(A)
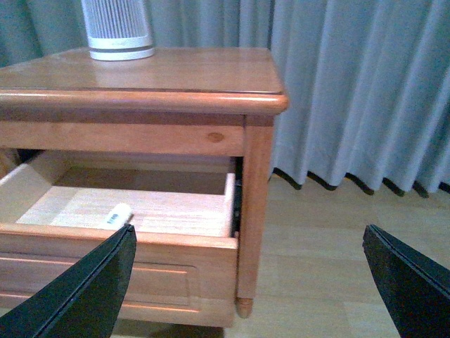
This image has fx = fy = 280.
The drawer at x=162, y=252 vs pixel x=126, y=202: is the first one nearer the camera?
yes

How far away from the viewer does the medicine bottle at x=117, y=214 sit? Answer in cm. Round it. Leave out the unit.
44

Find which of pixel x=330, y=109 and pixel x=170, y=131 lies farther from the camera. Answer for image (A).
pixel x=330, y=109

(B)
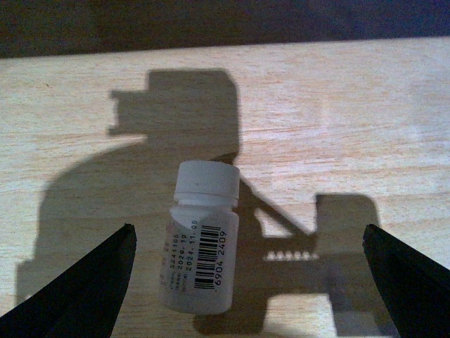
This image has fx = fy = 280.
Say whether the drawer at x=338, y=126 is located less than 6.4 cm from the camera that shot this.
no

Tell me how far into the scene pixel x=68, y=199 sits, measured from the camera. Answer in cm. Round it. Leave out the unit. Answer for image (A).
50

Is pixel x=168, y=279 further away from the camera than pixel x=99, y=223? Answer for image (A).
no

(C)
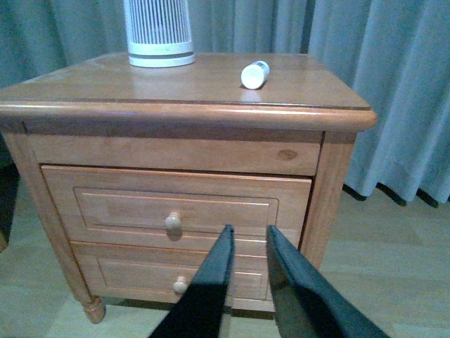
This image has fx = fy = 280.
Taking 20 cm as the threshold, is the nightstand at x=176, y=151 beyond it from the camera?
yes

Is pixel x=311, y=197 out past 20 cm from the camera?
yes

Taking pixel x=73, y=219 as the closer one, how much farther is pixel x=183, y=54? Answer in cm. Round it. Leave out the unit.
8

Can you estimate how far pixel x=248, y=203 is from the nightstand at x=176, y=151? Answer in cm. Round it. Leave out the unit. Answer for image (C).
12

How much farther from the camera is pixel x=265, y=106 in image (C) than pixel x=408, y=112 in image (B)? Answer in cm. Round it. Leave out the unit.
18

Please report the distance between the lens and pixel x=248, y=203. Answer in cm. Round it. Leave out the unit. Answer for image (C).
39

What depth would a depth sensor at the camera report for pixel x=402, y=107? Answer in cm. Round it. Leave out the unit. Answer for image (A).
85

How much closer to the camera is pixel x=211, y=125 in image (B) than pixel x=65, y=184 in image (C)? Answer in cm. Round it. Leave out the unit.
27

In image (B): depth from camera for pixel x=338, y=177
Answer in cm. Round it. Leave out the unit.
13

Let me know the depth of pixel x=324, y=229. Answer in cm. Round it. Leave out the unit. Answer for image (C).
40

